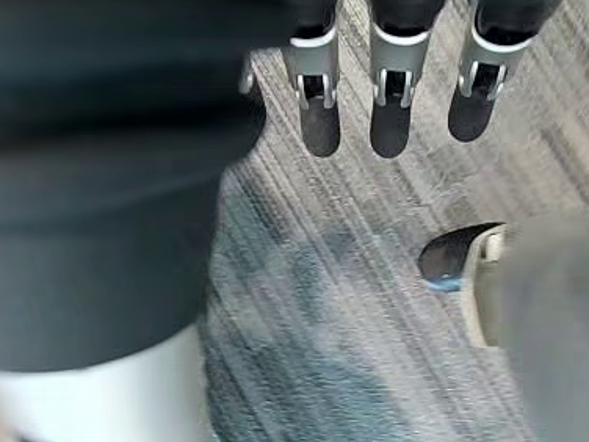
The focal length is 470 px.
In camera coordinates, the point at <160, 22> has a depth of 5 cm.
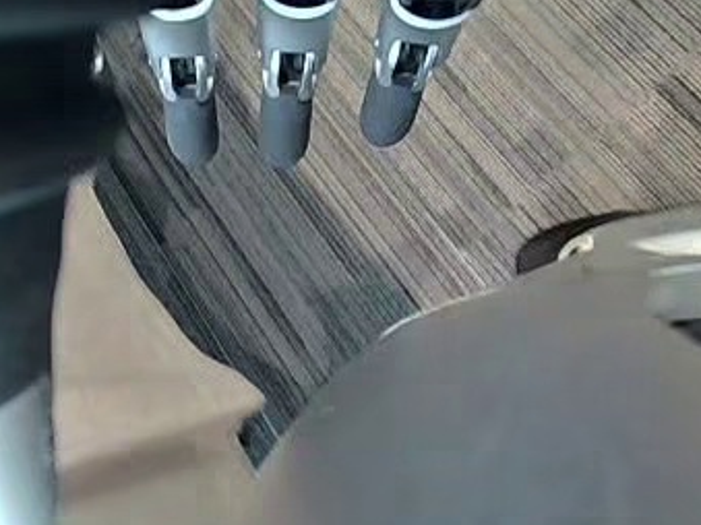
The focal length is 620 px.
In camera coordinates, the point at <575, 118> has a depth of 60 cm.
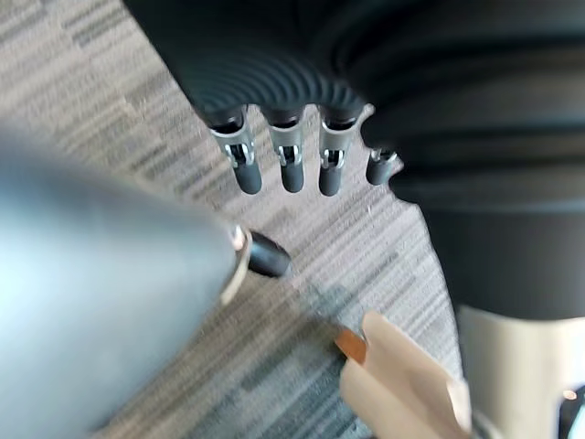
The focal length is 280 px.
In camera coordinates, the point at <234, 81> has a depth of 8 cm.
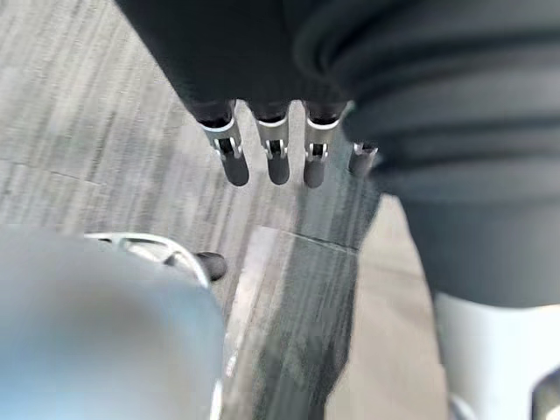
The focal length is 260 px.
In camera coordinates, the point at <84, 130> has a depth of 52 cm.
